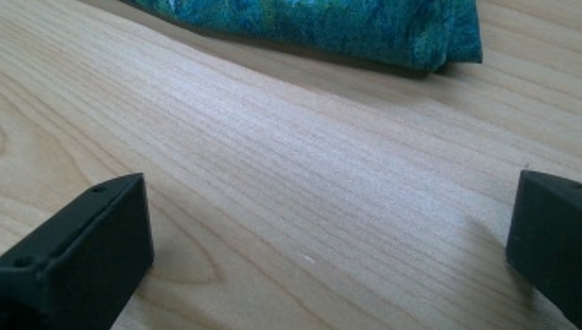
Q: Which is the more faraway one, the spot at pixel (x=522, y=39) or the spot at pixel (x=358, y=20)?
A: The spot at pixel (x=522, y=39).
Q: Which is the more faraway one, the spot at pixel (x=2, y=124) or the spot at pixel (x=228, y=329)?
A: The spot at pixel (x=2, y=124).
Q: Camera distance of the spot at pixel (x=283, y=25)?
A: 0.114 meters.
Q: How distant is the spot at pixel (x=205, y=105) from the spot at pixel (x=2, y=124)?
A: 0.063 meters.
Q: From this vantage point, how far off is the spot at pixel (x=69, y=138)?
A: 0.115 meters.
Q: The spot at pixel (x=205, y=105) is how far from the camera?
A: 0.120 meters.
